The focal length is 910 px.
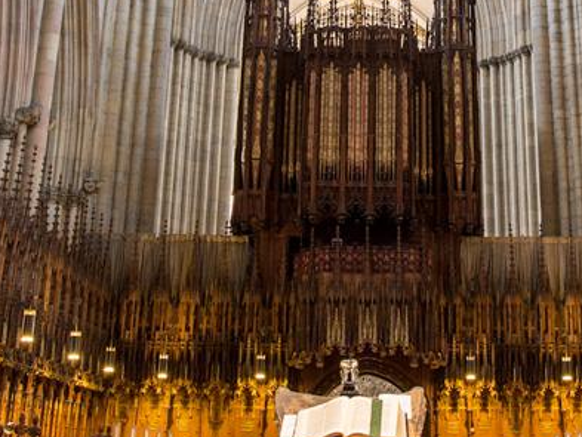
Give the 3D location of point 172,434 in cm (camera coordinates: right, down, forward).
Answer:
(-230, 427, 1862)

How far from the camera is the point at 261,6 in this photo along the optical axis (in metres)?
22.5

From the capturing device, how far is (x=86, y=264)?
18.1 meters

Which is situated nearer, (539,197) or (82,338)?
(82,338)

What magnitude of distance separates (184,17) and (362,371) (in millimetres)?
16489

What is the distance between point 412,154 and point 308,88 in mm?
2966

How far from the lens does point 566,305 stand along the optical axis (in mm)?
18536

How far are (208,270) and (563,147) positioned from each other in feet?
33.1

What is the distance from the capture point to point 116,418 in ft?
61.5

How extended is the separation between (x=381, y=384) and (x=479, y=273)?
122 inches

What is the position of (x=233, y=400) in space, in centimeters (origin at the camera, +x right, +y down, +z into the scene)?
(-112, 364, 1871)

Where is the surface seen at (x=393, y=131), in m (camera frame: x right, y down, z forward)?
(2.38, -2.03, 20.98)

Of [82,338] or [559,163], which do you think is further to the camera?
[559,163]

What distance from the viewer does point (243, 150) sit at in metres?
21.0

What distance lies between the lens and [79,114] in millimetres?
22617

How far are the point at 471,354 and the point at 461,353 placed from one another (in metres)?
0.21

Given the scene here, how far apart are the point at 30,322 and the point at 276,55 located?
9.62m

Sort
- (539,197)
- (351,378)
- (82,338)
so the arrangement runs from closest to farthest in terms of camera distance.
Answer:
(351,378), (82,338), (539,197)

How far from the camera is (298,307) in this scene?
1883 cm

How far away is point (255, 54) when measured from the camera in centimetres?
2184

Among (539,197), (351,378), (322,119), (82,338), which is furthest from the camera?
(539,197)

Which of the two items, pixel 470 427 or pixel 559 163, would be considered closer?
pixel 470 427

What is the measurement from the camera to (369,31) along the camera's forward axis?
22.2 metres
